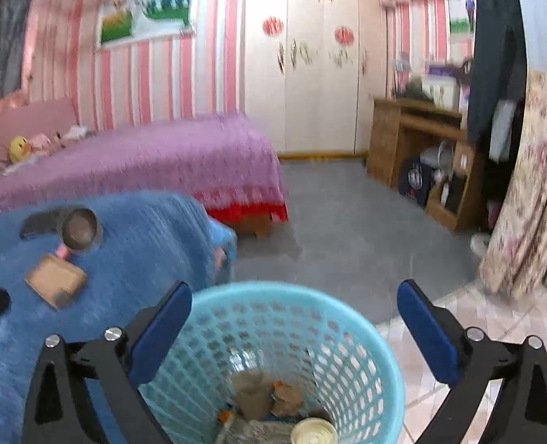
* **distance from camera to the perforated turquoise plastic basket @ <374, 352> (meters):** 0.20
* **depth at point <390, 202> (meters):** 1.67
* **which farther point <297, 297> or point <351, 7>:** point <351, 7>
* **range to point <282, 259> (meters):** 1.15
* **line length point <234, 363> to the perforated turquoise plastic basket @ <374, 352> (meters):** 0.20
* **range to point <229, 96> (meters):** 2.64
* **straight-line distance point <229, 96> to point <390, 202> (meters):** 2.14
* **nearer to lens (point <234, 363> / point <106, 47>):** point <234, 363>
